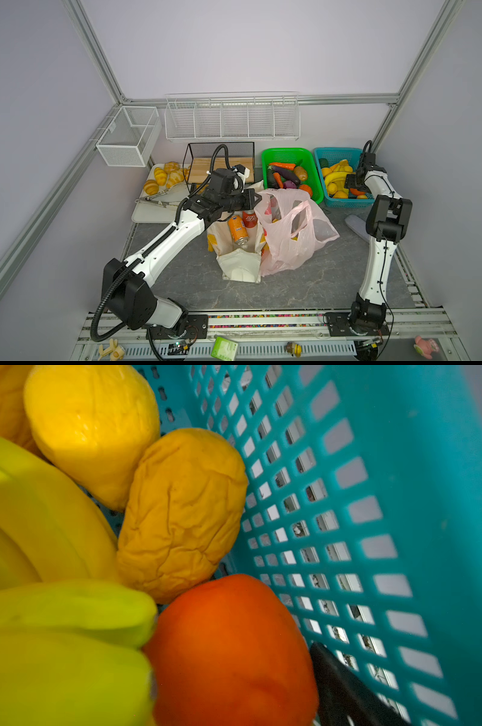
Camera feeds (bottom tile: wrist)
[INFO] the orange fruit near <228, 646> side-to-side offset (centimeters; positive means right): 0.3
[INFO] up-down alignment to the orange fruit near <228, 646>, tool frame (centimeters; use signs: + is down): -2.8
